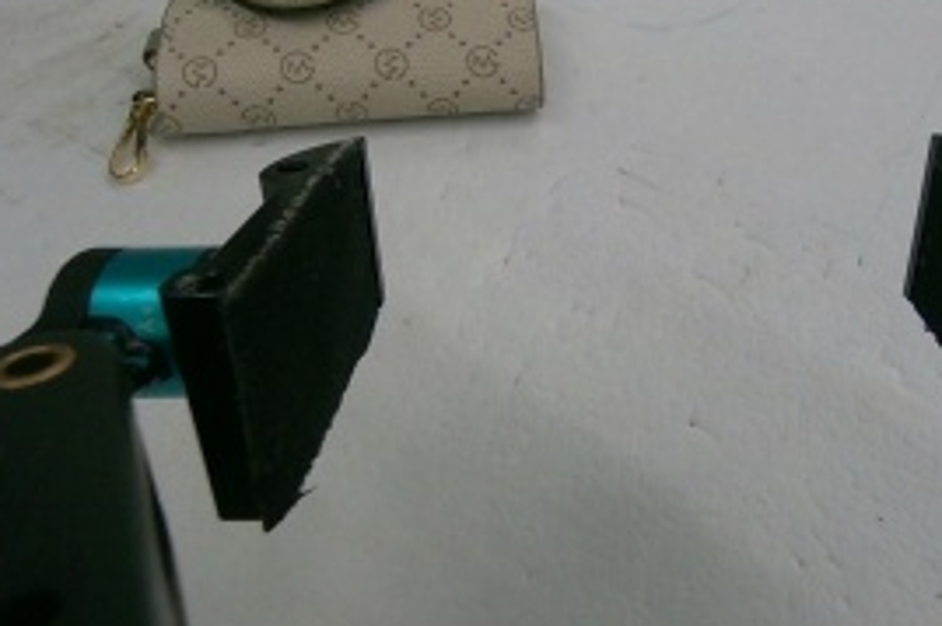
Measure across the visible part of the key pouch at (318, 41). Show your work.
True size ≈ 9.9 cm
Edges: (156, 69), (533, 6)
Size in pixels = √((533 - 156)² + (69 - 6)²) = 382 px
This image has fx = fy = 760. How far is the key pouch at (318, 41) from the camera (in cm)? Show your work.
Distance = focal length · true size / size in pixels = 760 · 9.9 / 382 = 19.7 cm
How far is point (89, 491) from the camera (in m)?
0.053
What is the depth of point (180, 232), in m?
0.183
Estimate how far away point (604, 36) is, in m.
0.249
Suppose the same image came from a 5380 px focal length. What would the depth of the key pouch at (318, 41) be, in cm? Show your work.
Distance = focal length · true size / size in pixels = 5380 · 9.9 / 382 = 139.4 cm
